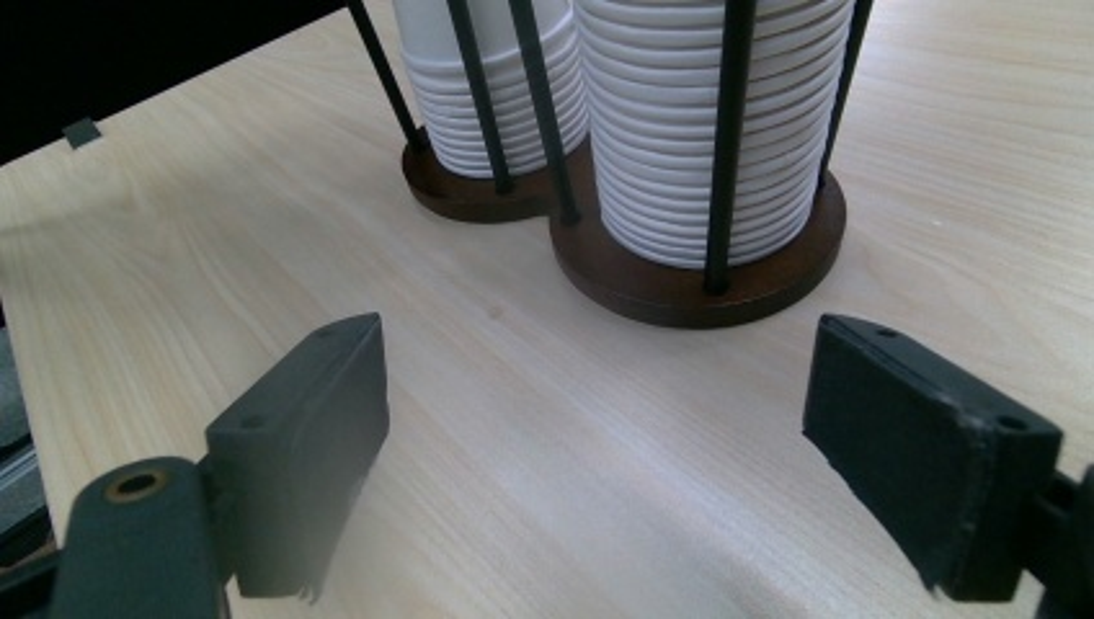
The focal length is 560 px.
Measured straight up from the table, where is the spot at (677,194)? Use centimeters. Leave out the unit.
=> 4.2
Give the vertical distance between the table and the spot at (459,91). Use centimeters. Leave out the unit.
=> 5.3
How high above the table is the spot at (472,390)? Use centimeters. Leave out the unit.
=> 0.0
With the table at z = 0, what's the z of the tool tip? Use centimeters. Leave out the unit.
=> 5.8
